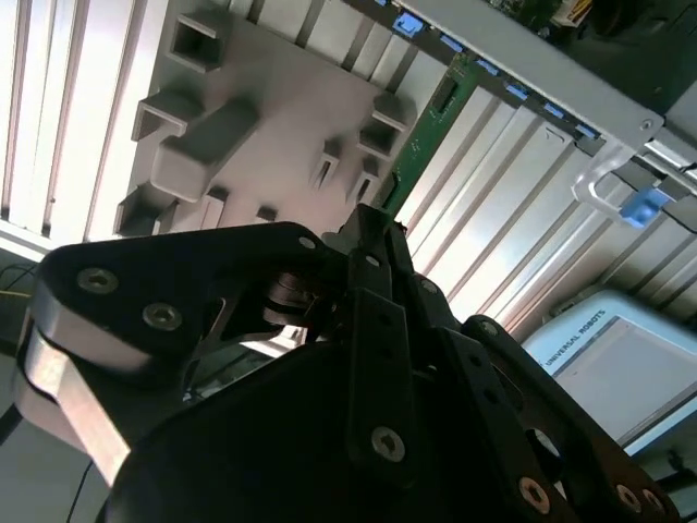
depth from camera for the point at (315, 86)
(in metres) 0.343 metres
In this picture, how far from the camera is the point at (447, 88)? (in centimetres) 15.8 centimetres
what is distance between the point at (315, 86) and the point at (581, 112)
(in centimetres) 21.4 centimetres
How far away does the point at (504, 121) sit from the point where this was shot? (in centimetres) 35.7 centimetres
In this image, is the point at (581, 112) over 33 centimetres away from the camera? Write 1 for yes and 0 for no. 0
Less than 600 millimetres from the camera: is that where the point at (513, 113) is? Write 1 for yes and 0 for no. 1
